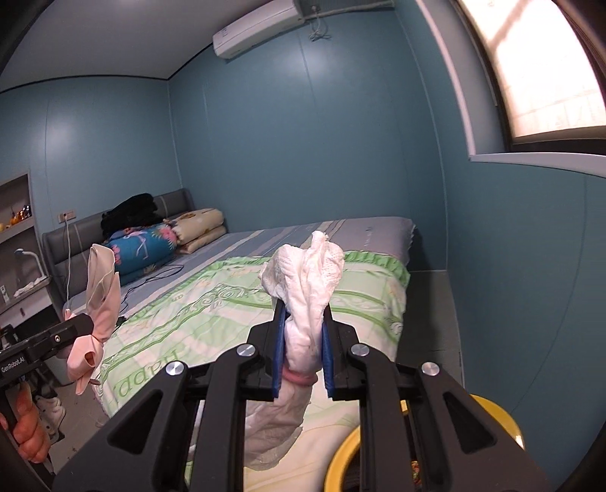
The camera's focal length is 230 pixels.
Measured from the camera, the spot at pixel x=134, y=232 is 147cm away.
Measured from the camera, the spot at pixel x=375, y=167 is 159cm away.
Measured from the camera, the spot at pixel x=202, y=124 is 213cm away.
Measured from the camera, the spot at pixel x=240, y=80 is 176cm away.
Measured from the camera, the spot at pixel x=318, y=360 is 10cm away.
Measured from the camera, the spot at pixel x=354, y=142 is 158cm away.
